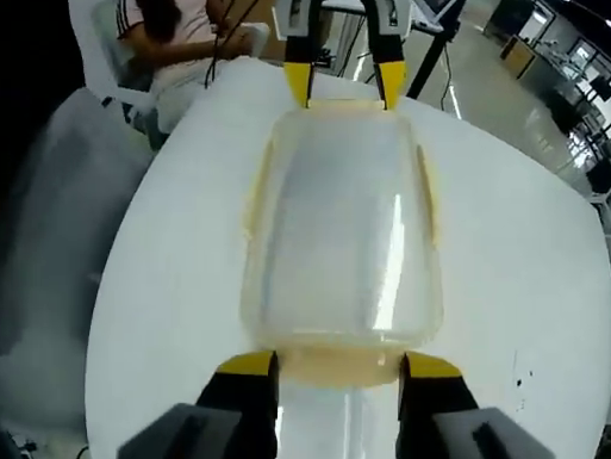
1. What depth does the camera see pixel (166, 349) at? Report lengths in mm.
218 mm.
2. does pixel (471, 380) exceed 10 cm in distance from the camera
Yes.
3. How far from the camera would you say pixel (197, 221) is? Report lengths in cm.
28.1 cm.
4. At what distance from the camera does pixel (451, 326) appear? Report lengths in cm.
25.1 cm.
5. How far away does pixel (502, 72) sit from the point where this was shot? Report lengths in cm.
246.5 cm.
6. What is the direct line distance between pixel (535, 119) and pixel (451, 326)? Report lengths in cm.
363.9 cm.
